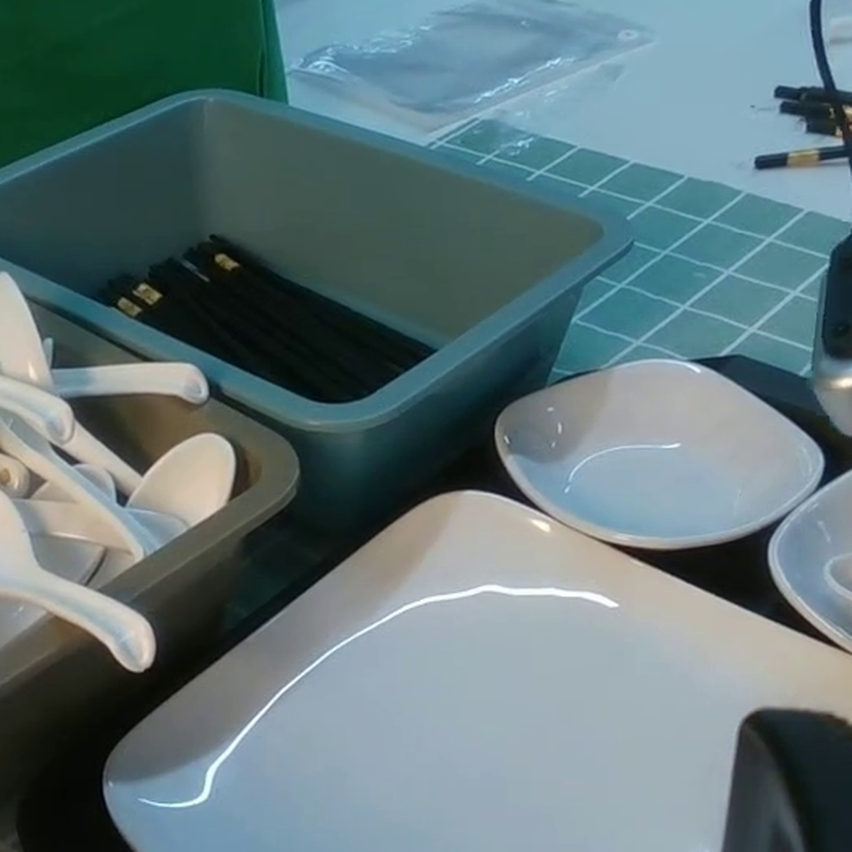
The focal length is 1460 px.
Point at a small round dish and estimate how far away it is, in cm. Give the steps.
Position in the image: (650, 455)
Edges: (500, 455), (820, 455)
Size in pixels = 820 - 500 = 320 px
Actual size: about 13.6 cm
Distance = focal length * actual size / size in pixels = 1460 * 13.6 / 320 = 62.0 cm
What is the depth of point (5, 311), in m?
0.584
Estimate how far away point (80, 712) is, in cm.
51.7
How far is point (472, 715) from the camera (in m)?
0.546
